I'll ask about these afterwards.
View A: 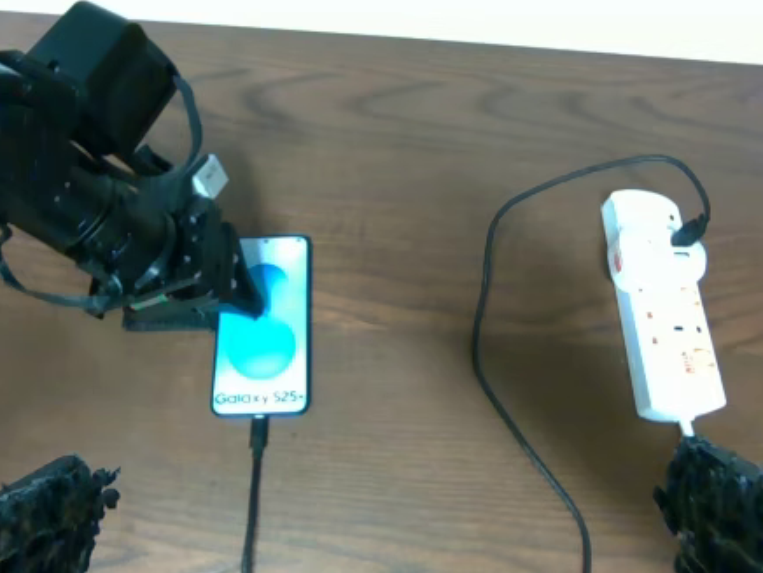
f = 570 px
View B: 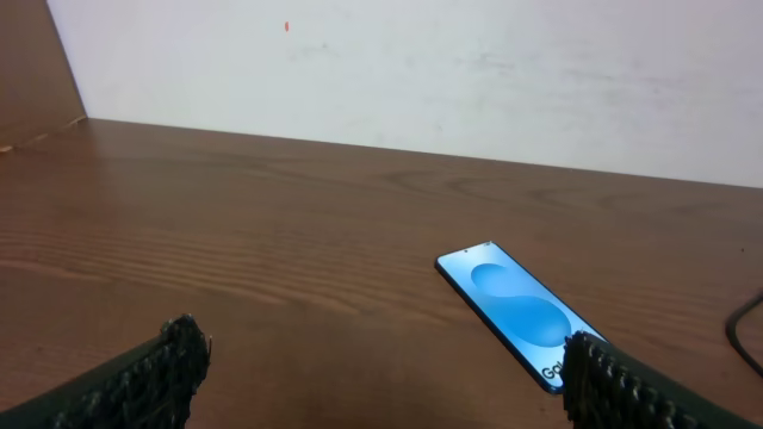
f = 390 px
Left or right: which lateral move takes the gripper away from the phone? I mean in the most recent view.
left

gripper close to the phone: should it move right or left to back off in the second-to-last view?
right

